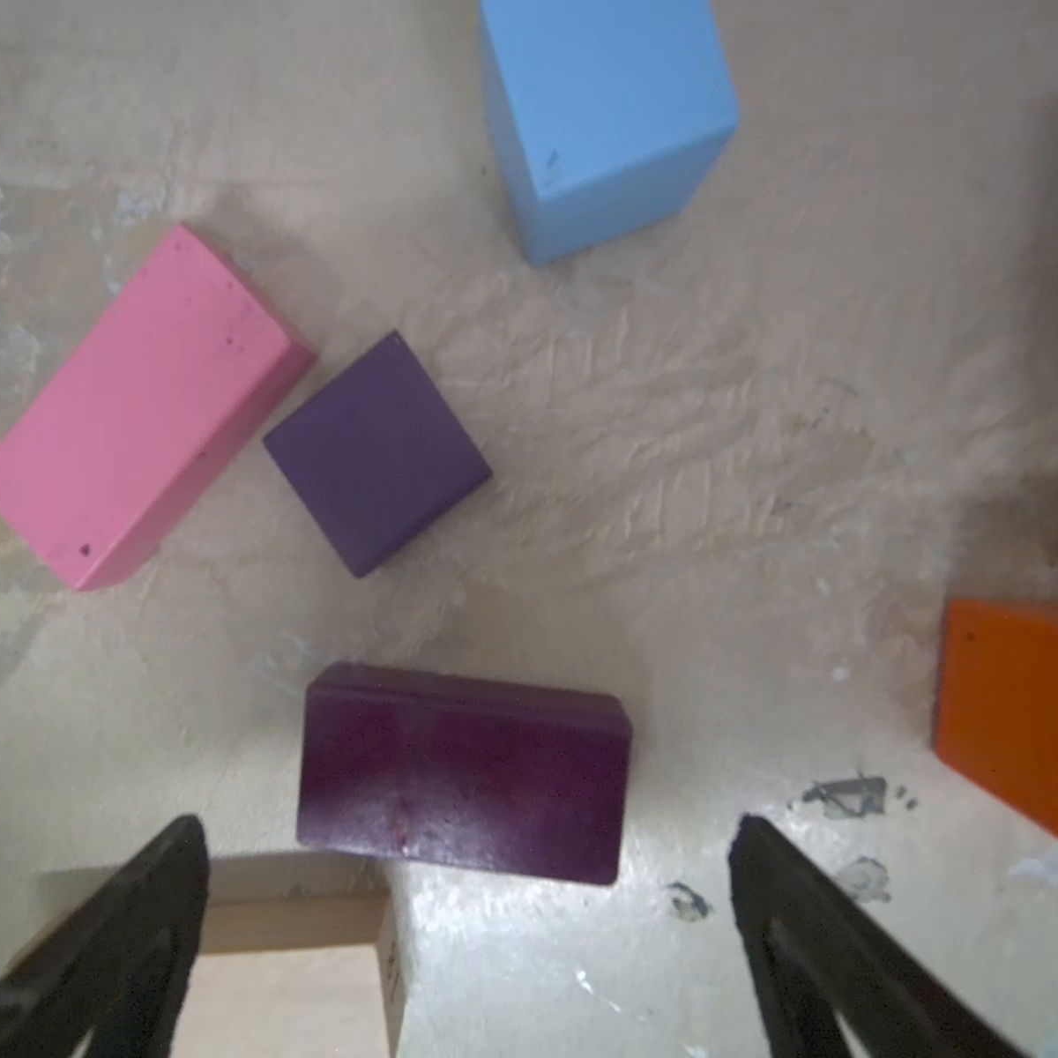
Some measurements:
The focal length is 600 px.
Question: Setting something down next to the pink bar at (144,413) but not between the small purple cube at (375,455) and the pink bar at (144,413), which side of the pink bar at (144,413) should it go, right or left?
Answer: left

Question: If you packed items into a bag while scanning the picture left to right, would the pink bar at (144,413) go in after the purple oblong brick at (462,773)?
Answer: no

